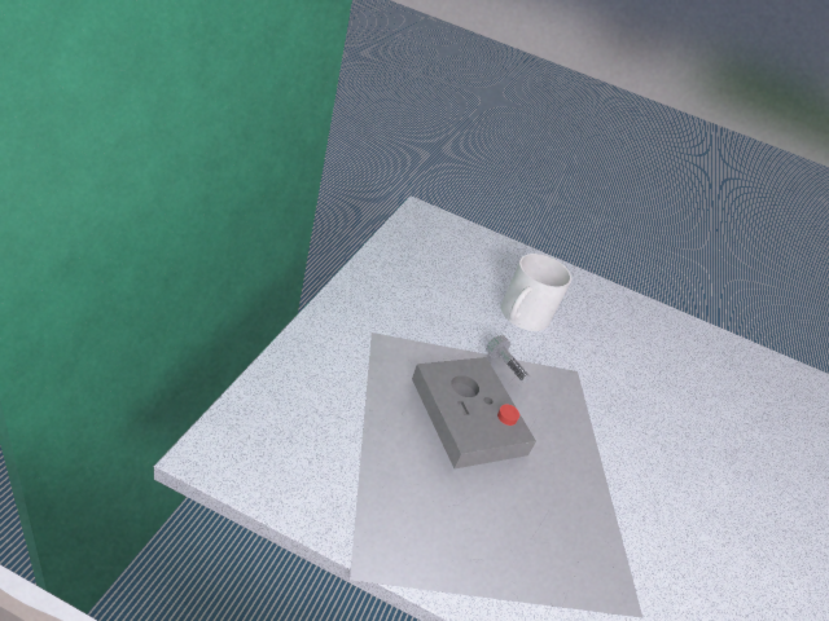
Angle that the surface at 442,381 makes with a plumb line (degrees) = 90 deg
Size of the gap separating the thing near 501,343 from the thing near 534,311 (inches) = 1.9 inches
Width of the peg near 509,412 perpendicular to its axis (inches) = 1.1 inches
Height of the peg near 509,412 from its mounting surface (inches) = 0.4 inches
